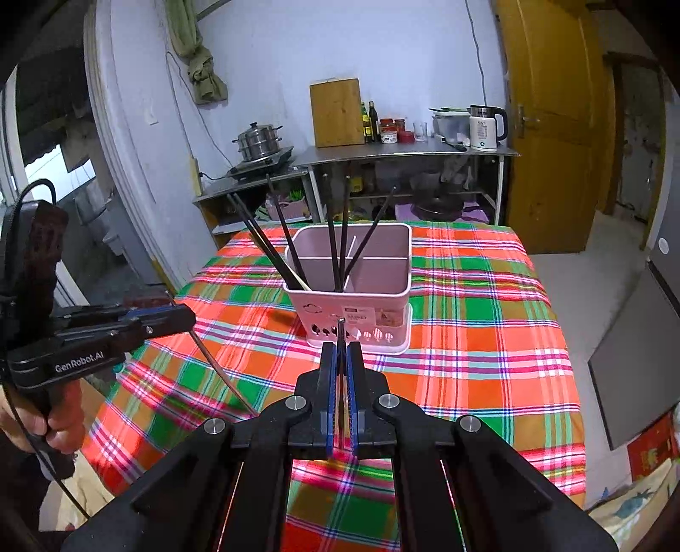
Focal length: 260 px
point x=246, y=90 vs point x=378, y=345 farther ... point x=246, y=90
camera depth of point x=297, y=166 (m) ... 1.25
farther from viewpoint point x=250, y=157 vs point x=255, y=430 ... point x=250, y=157
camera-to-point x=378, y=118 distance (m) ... 1.39
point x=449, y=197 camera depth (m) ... 1.38
